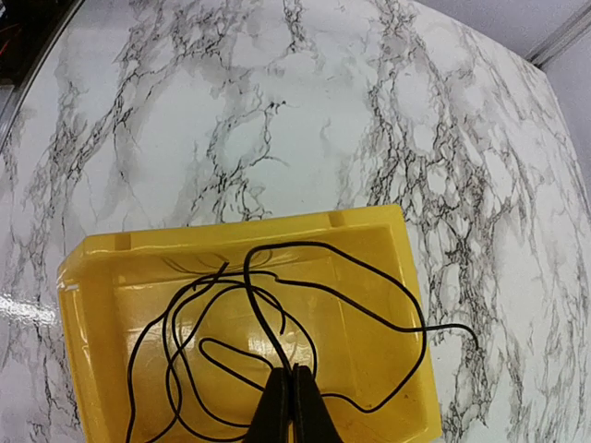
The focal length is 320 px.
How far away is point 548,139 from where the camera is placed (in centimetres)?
33.9

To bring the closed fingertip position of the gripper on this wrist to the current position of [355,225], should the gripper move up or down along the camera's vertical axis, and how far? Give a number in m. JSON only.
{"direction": "up", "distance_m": 0.049}

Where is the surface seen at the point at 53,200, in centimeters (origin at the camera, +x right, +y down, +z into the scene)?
(-16.2, -1.3, 17.9)

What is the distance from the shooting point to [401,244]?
0.139 metres

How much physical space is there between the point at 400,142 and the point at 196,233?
204mm

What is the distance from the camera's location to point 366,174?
0.240 m

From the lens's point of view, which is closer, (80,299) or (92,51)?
(80,299)

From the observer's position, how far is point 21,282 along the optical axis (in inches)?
6.24

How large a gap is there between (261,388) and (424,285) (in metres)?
0.140

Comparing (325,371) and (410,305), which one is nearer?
(410,305)

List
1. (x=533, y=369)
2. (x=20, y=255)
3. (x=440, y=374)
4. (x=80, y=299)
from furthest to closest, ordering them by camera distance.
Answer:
1. (x=533, y=369)
2. (x=440, y=374)
3. (x=20, y=255)
4. (x=80, y=299)

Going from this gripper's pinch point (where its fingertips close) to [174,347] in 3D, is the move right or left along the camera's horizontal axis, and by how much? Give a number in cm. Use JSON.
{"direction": "left", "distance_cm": 6.9}

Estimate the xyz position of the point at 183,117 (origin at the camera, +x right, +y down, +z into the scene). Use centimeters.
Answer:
(-7.7, -7.5, 21.9)

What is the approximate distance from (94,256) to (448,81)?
1.201ft

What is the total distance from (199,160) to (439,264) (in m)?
0.198

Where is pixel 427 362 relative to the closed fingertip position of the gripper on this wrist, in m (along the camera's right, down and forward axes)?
(0.063, 0.014, 0.034)

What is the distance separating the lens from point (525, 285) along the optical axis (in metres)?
0.253

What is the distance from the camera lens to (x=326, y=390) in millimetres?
185

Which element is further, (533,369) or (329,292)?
(533,369)

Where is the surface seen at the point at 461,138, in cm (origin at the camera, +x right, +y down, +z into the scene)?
(17.5, -8.1, 28.2)

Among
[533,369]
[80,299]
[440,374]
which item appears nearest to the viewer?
[80,299]

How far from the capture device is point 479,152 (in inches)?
11.18

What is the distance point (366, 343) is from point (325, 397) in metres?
0.050

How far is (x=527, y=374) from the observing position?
227mm

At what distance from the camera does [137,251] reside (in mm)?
114

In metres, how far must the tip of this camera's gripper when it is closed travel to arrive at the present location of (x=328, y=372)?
0.109

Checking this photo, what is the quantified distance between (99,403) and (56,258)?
3.99 inches
